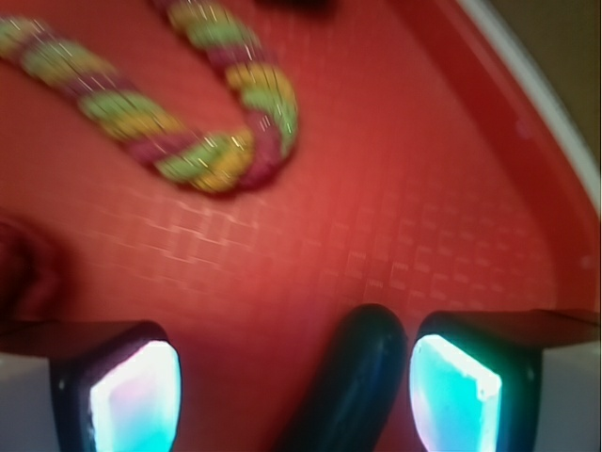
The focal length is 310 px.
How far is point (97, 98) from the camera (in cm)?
9.5
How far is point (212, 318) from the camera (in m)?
0.101
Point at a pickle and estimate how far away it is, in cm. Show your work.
Position in the image: (353, 382)
Edge pixels: (317, 373), (390, 412)
Size in the image = √((390 - 317)² + (412 - 373)²) = 83 px
Actual size ≈ 2.3 cm
Depth = focal length × actual size / size in the image = 310 × 2.3 / 83 = 8.6 cm
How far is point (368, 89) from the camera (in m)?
0.124
